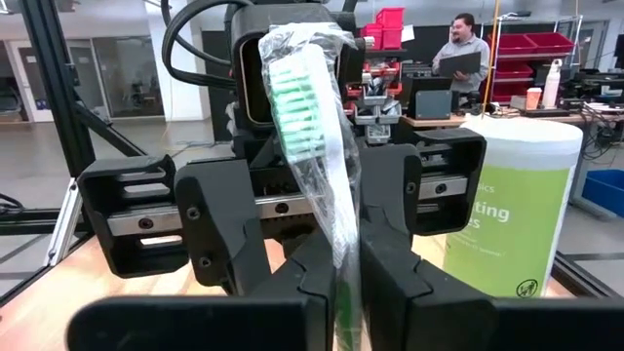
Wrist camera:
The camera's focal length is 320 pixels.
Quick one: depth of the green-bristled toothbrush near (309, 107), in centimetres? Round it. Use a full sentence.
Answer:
Measured from the camera, the green-bristled toothbrush near (309, 107) is 9 centimeters away.
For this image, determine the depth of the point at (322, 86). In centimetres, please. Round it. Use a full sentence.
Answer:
The distance from the camera to the point at (322, 86) is 10 centimeters.
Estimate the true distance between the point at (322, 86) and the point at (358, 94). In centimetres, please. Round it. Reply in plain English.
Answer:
Straight-line distance, the point at (322, 86) to the point at (358, 94): 204 centimeters.
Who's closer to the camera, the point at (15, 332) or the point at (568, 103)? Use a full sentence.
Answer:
Out of the point at (15, 332) and the point at (568, 103), closest to the camera is the point at (15, 332).
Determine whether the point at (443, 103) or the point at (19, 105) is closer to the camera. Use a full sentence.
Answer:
Of the point at (443, 103) and the point at (19, 105), the shallower in depth is the point at (443, 103).
